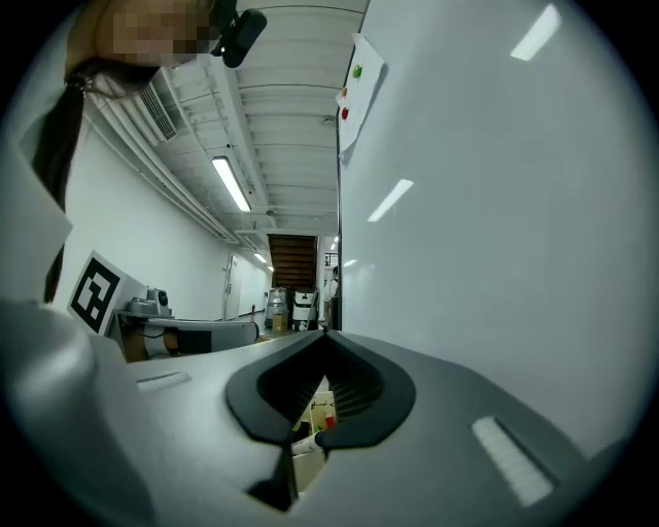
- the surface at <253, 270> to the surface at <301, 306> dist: 1.81 m.
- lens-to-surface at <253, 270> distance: 4.18 m.
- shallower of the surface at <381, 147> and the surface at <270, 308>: The surface at <381, 147>.
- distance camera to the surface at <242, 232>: 3.03 m.
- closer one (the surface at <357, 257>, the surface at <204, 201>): The surface at <357, 257>.
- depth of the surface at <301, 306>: 3.58 m.
